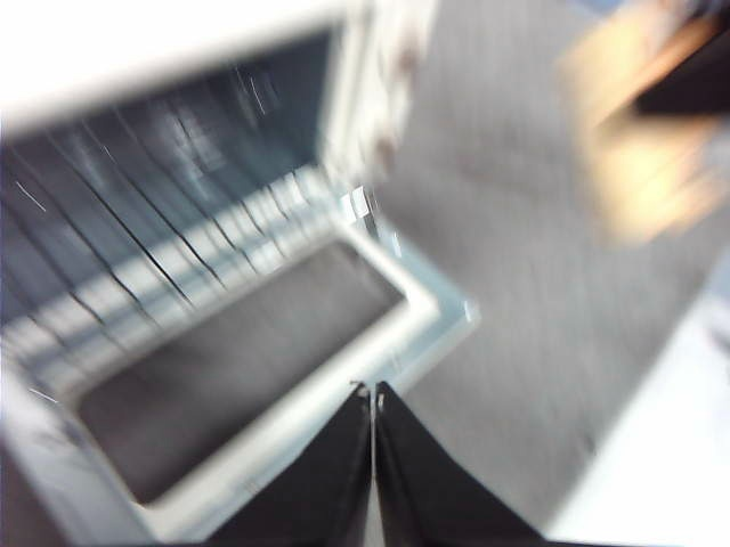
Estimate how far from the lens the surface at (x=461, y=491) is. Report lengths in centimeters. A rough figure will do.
8 centimeters

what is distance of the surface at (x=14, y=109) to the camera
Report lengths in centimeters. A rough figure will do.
20 centimeters

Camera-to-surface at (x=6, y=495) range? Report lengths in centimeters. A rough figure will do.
29 centimeters

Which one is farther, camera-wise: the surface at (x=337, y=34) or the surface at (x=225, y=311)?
the surface at (x=225, y=311)

